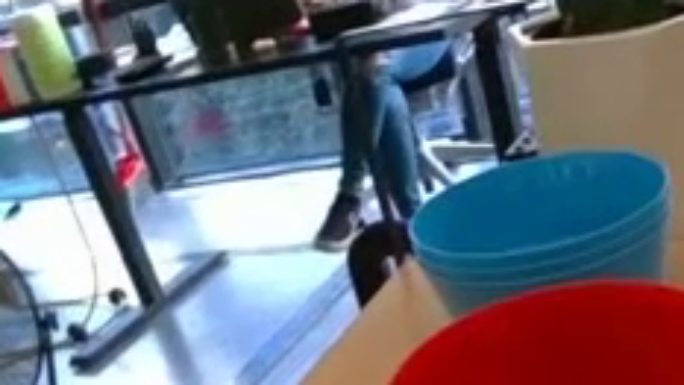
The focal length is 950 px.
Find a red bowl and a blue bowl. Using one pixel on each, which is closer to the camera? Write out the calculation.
Red bowl: at (597, 368), depth ≈ 37.7 cm
Blue bowl: at (553, 207), depth ≈ 47.5 cm
Depths: 37.7 < 47.5
Closer to the camera: red bowl
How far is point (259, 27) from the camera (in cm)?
246.3
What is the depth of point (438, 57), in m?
3.035
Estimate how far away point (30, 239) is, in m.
3.755
